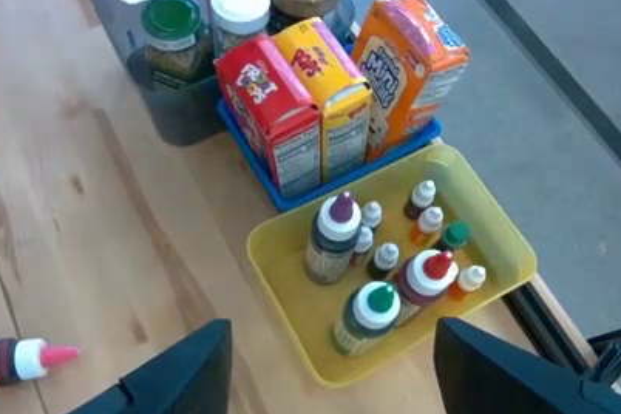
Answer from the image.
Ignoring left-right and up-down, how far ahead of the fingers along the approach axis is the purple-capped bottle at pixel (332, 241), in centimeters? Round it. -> 22
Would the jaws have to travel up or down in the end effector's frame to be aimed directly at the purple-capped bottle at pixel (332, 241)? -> down
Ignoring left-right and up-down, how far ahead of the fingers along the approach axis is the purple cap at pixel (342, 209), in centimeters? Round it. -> 22
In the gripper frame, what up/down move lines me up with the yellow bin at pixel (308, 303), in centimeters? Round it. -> down by 12
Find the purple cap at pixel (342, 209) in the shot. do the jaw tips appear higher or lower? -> Lower
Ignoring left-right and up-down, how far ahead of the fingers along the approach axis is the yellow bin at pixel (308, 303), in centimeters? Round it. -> 28
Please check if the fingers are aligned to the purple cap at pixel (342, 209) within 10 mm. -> No
